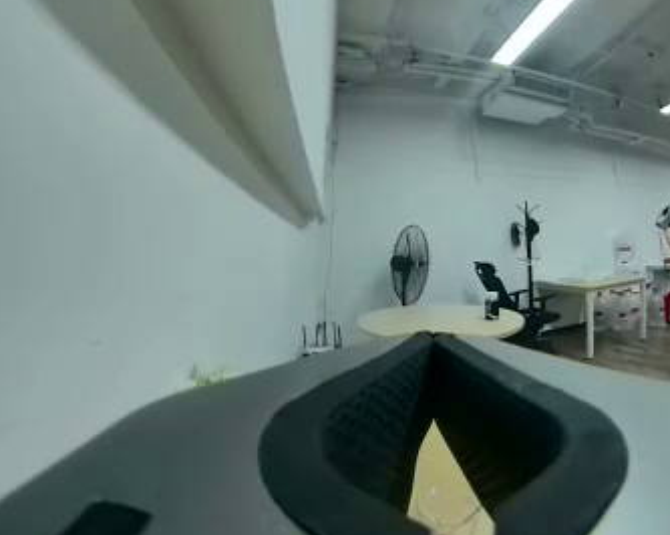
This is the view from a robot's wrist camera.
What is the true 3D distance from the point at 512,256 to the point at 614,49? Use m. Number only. 2.70
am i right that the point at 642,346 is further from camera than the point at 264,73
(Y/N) Y
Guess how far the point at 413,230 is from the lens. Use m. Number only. 2.99
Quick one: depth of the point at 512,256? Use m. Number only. 3.20
